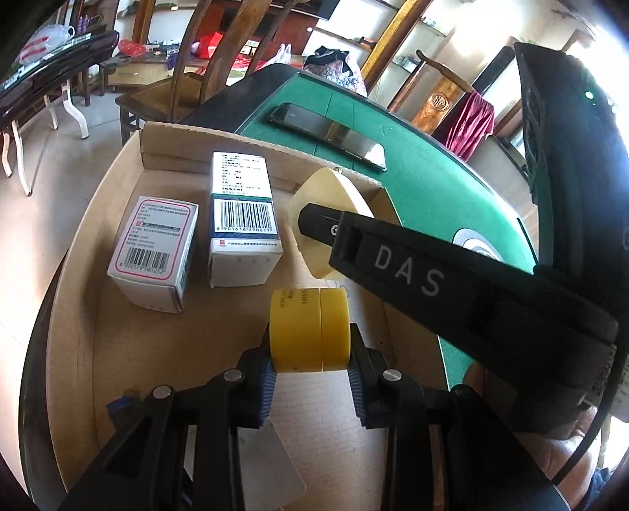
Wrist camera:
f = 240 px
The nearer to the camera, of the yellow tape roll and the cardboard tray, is the yellow tape roll.
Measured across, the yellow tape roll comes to 3.2 centimeters.
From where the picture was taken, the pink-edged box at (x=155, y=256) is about 8.6 centimeters away.
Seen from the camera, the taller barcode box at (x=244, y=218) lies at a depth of 11.3 centimeters.
